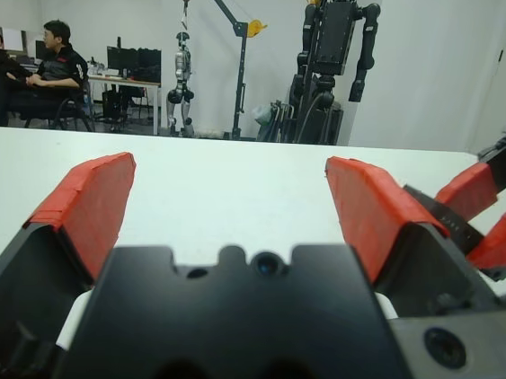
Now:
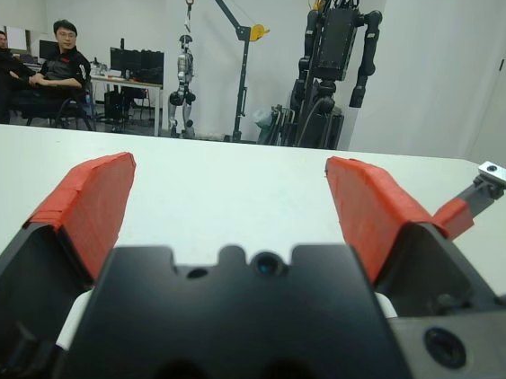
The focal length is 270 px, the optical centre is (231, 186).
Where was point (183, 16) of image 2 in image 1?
[180, 13]
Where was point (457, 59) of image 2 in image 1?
[456, 51]
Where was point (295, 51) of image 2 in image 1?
[293, 46]
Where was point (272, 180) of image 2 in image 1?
[272, 178]
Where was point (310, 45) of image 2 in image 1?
[308, 39]
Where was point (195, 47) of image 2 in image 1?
[192, 44]
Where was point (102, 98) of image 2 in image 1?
[100, 97]
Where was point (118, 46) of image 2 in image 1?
[114, 45]
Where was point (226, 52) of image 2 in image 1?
[223, 48]
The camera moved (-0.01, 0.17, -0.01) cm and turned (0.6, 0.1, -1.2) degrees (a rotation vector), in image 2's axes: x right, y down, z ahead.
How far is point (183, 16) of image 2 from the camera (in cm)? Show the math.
Same point in image 1: (180, 13)
Lens distortion: small
With the camera's turn undone = (180, 13) rotated by (-0.6, -0.1, 1.2) degrees = (183, 16)
Disparity in x = 183 - 183 = 0 px, too small to triangulate
Depth ≈ 310.5 cm
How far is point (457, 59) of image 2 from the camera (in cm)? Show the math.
Same point in image 1: (456, 51)
Lens distortion: small
With the camera's turn undone = (456, 51) rotated by (-0.6, -0.1, 1.2) degrees = (457, 59)
Disparity in x = 457 - 457 = 0 px, too small to triangulate
Depth ≈ 238.3 cm
